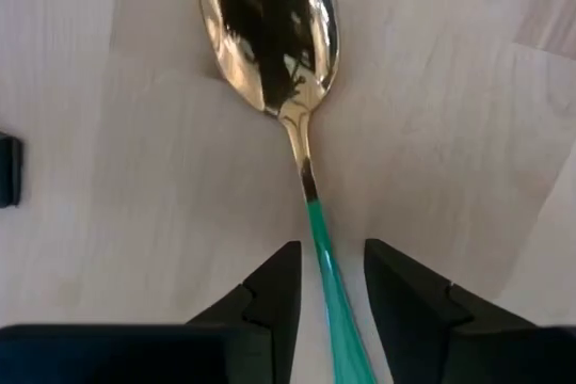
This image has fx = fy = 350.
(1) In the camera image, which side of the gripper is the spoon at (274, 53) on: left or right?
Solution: Left
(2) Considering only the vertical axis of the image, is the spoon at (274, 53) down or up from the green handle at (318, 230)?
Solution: Up
